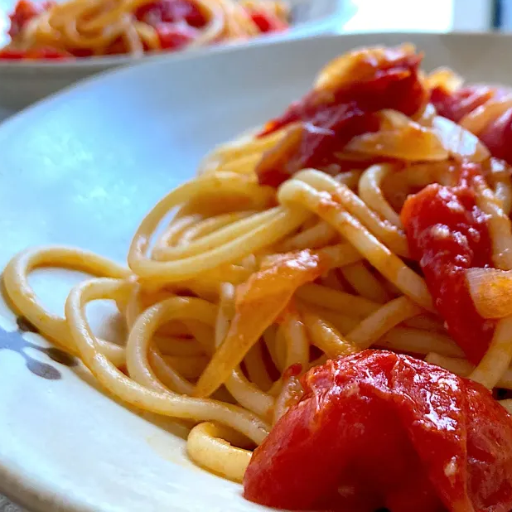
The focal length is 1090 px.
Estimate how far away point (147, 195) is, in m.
0.268
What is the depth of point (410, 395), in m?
0.189
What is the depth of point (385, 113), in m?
0.248
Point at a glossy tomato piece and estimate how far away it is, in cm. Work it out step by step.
Location: (451, 255)
Opposite edges: (437, 184), (471, 359)
Apparent size = √((471 − 437)² + (359 − 184)²) = 178 px
Actual size ≈ 3.6 cm
Distance from the camera = focal length × actual size ÷ apparent size = 1090 × 3.6 ÷ 178 = 22.0 cm
